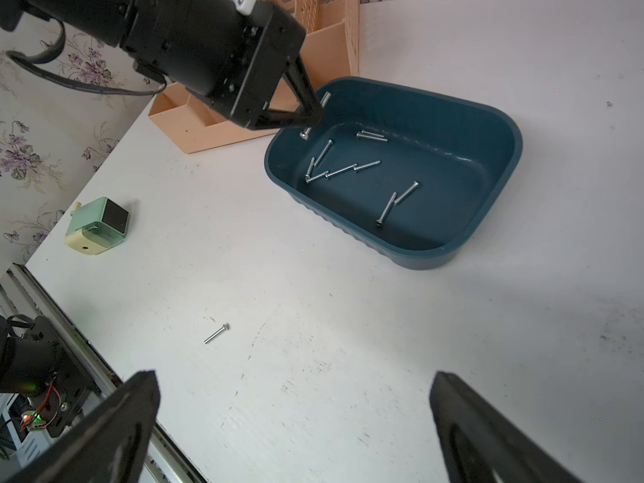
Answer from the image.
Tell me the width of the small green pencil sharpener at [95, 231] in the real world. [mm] 90 millimeters
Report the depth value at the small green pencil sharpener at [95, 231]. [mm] 469 millimeters
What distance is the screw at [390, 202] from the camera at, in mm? 333 millimeters
